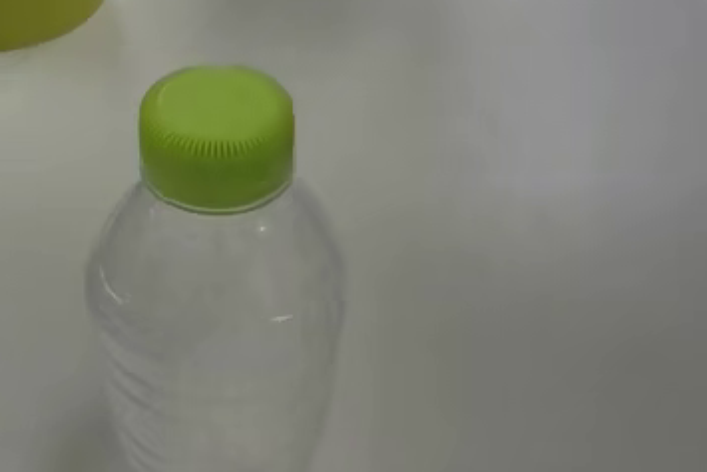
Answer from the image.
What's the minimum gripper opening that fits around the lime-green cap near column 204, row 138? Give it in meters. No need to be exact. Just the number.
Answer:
0.03
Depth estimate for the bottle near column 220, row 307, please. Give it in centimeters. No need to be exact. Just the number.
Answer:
17
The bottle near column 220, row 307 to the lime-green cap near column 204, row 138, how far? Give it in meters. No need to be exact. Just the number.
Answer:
0.04
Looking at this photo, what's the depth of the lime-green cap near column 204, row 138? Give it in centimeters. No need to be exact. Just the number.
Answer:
15
